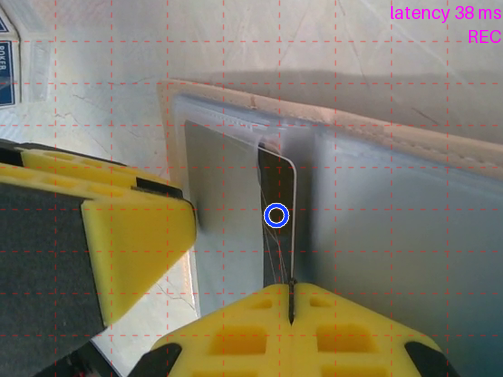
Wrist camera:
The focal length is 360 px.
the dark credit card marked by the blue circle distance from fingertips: 0.027 m
